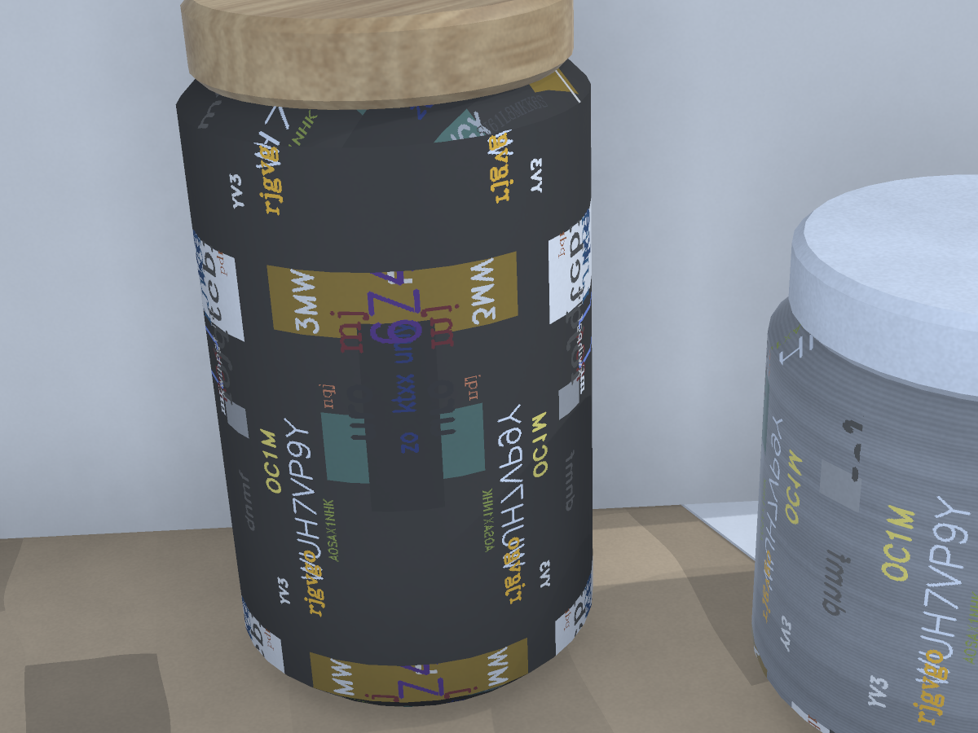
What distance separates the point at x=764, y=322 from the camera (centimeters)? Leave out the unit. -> 32.9
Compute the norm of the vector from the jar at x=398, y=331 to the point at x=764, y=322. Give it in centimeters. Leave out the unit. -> 12.0
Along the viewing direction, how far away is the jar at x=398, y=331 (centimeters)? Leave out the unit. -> 24.1
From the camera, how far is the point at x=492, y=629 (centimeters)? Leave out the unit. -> 27.2
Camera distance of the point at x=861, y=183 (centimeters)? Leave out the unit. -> 31.5
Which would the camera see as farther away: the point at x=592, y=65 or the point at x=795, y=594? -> point at x=592, y=65
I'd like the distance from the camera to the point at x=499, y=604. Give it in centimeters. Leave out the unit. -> 27.1
